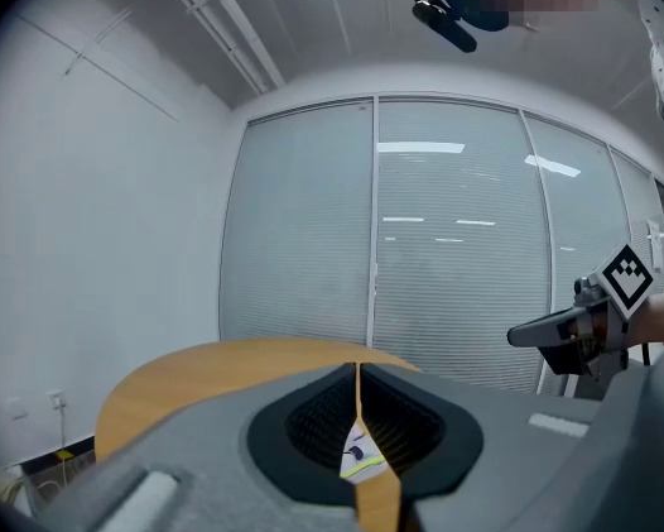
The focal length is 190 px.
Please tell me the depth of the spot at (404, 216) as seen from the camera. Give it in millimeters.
It's roughly 999 millimeters from the lens.
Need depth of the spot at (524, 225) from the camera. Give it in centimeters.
About 77.9 centimeters.
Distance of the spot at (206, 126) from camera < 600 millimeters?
nope
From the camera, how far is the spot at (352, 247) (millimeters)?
1071 millimeters or so.
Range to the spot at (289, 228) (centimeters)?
Looks like 120.4 centimeters.
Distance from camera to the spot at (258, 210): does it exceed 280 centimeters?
nope
